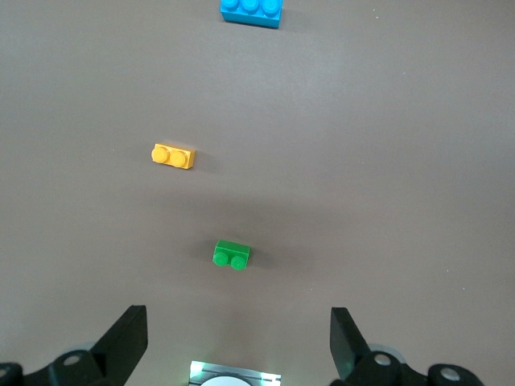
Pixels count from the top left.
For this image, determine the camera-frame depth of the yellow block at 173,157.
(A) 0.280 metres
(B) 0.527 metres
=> (B)
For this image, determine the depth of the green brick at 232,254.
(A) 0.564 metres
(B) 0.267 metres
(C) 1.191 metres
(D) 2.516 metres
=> (A)
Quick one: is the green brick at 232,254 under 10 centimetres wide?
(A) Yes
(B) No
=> (A)
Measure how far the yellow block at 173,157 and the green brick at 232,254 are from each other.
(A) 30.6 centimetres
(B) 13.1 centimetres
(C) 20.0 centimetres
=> (C)
